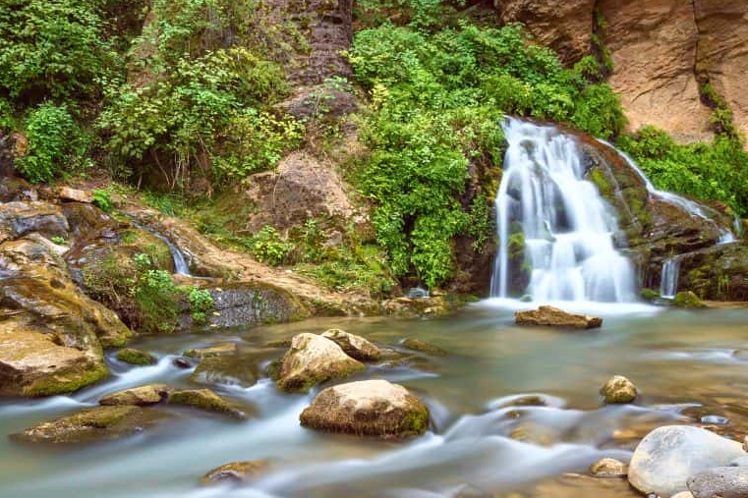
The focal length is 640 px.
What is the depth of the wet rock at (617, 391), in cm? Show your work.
Edges: (600, 391), (638, 391)
Physical size ≈ 30.2 cm
Size in the image = 638 - 600 = 38 px
Distance = focal length × physical size / size in the image = 640 × 30.2 / 38 = 508.6 cm
